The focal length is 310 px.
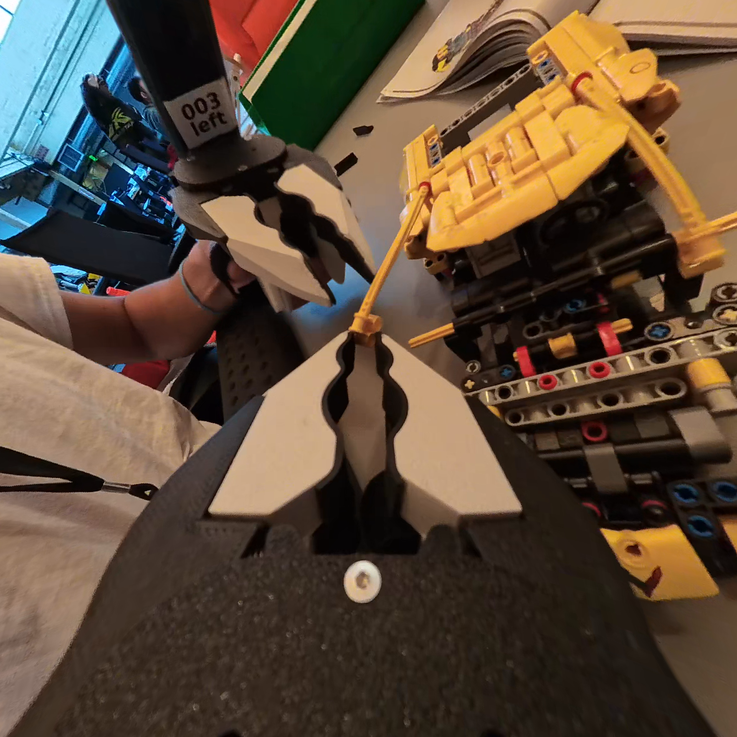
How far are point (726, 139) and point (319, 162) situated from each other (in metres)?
0.20

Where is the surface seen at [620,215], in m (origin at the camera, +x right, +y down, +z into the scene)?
(0.088, -0.053, 0.108)

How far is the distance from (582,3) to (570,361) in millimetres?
249

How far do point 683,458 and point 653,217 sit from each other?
0.08 metres

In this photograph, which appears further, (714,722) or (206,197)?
(206,197)

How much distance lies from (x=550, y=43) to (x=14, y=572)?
40.4cm

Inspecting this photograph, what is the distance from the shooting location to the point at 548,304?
121 mm

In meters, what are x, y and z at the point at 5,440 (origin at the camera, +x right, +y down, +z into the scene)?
(-0.246, 0.049, 0.209)

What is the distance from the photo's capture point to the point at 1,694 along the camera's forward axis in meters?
0.14

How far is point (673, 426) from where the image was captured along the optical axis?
94 millimetres

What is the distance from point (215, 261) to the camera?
21.6cm

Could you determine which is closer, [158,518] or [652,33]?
[158,518]

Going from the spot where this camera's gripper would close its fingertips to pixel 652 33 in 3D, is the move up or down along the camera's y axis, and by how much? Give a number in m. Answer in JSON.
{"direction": "up", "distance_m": 0.159}

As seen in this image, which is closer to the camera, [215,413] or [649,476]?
[649,476]

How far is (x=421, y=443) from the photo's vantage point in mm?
79

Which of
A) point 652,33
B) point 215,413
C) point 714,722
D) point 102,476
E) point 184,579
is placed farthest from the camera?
point 215,413

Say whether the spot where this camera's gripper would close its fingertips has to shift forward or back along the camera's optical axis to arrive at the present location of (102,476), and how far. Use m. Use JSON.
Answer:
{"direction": "forward", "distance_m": 0.085}

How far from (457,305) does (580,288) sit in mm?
46

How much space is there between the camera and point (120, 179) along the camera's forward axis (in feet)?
16.17

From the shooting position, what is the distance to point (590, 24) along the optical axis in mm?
152

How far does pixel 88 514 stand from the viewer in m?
0.21

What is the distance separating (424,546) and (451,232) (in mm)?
110

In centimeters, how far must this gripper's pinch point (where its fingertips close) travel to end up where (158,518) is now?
10.9

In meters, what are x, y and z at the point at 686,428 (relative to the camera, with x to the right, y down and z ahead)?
(0.094, 0.018, 0.091)

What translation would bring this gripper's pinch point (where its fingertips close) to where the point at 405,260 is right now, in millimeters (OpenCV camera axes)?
(30, -69, 88)

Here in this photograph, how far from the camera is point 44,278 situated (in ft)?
1.06

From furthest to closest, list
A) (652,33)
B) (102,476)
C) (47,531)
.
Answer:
(102,476) > (47,531) > (652,33)
